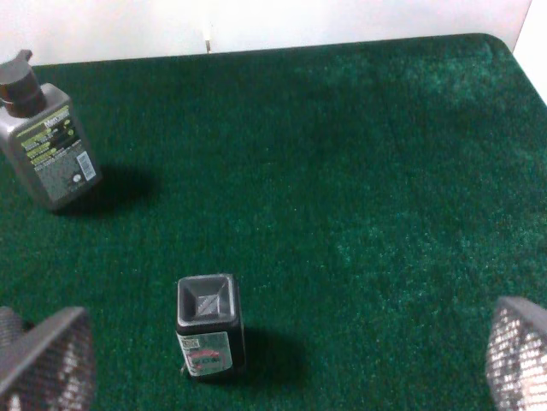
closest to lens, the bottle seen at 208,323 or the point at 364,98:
The bottle seen at 208,323
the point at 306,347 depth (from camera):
39.6 centimeters
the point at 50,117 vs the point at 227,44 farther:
The point at 227,44
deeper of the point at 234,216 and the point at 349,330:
The point at 234,216
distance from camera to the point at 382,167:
52.0 centimeters
